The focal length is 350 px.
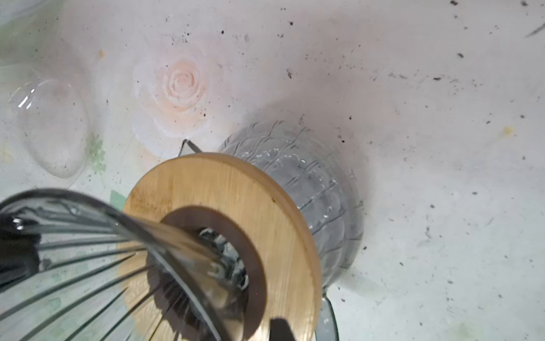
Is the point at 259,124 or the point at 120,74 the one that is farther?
the point at 120,74

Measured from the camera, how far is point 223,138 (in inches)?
10.34

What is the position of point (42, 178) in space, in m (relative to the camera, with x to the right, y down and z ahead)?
(-0.236, 0.007, 0.343)

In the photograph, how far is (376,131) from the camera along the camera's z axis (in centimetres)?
22.4

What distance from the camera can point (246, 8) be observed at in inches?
9.34

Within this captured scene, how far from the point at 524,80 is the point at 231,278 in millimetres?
179

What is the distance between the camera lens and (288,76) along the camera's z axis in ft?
0.775

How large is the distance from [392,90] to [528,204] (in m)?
0.091

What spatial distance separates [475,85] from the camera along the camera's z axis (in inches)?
7.92

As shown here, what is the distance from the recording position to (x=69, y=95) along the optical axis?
0.310m

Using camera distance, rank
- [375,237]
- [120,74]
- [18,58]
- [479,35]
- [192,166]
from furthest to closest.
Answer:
[18,58], [120,74], [375,237], [479,35], [192,166]

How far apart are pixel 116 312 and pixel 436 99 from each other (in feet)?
0.642

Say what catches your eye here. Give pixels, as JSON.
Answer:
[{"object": "cone", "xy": [82, 295]}]

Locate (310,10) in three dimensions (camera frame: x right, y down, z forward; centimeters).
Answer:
(2.4, -9.7, 22.3)

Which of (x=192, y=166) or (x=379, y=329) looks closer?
(x=192, y=166)

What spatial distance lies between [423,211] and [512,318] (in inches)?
2.82

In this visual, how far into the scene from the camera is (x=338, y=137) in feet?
0.763

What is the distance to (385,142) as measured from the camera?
0.223 metres
